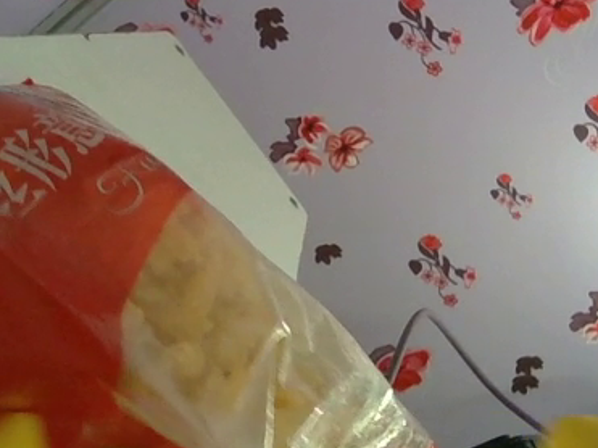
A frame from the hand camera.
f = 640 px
How much distance separates the camera from pixel (482, 110)? [cm] -> Around 87.9 cm
So how far away from us is pixel (466, 166) in this picture? [cm] -> Around 90.1 cm
Between pixel (13, 4) and pixel (112, 76), which is nearer the lens? -> Pixel (112, 76)
How far away does pixel (492, 197) sit from the point where this was shot? [cm] -> Around 90.9 cm
Is distance camera to pixel (448, 406) smaller than 190 cm? Write 1 for yes and 0 for no. -> 1
What depth does the camera see pixel (397, 179) at? [cm] -> Around 91.5 cm
